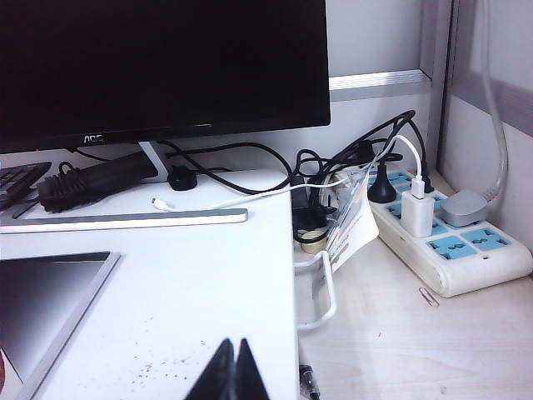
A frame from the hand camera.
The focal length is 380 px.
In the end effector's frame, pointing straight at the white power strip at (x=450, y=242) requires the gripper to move down.
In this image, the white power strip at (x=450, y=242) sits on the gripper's right.
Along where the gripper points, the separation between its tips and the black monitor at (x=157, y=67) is 0.354 meters.
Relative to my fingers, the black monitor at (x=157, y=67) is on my left.
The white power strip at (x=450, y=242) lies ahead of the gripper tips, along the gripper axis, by 0.244 meters.
